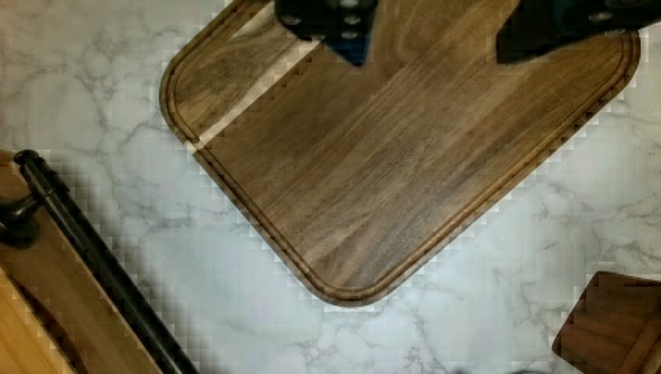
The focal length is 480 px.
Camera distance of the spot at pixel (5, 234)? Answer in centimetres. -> The spot at pixel (5, 234) sits 38.5 cm from the camera.
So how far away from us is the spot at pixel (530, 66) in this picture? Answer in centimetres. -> The spot at pixel (530, 66) sits 44.8 cm from the camera.
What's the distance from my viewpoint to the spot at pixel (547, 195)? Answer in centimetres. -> Along the camera's viewing axis, the spot at pixel (547, 195) is 44.9 cm out.
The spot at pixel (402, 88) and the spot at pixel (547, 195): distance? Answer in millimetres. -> In the real scene, the spot at pixel (402, 88) and the spot at pixel (547, 195) are separated by 168 mm, point to point.
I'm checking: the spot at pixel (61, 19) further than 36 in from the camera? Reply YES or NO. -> NO.
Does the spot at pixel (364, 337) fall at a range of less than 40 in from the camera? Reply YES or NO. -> YES.
